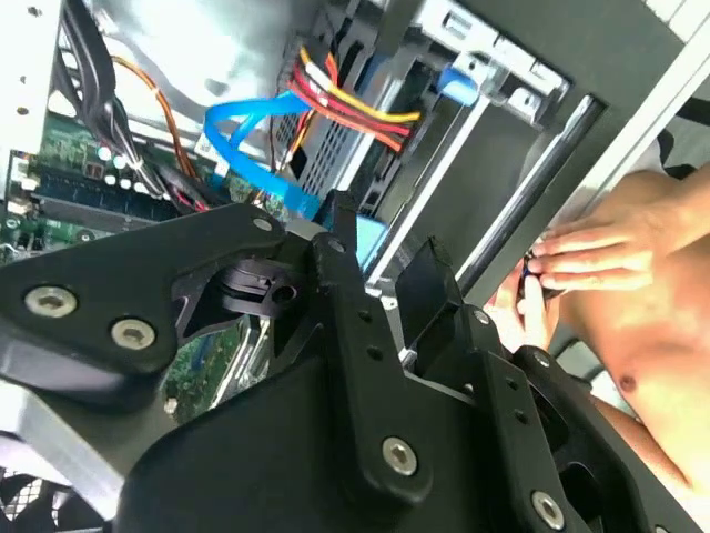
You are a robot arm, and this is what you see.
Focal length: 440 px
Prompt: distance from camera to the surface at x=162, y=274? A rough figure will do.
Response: It's roughly 8 centimeters from the lens.

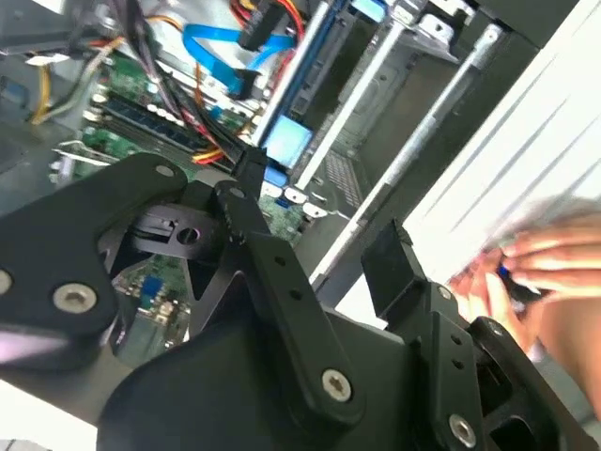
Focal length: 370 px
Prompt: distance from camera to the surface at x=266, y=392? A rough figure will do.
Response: It's roughly 6 centimeters from the lens.

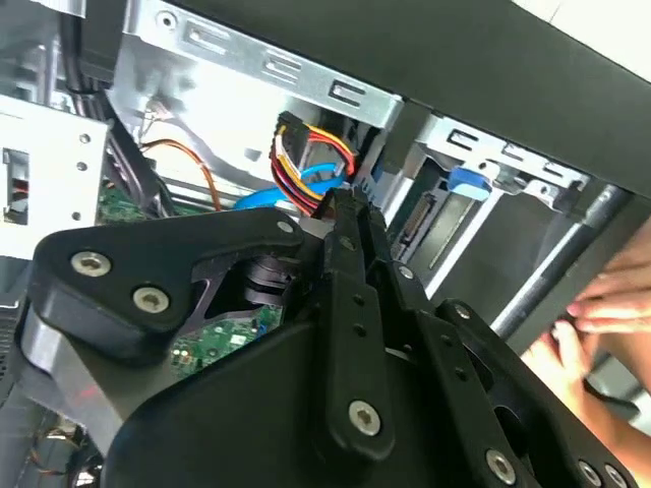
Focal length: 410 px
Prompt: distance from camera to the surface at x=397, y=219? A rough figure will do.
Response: It's roughly 19 centimeters from the lens.

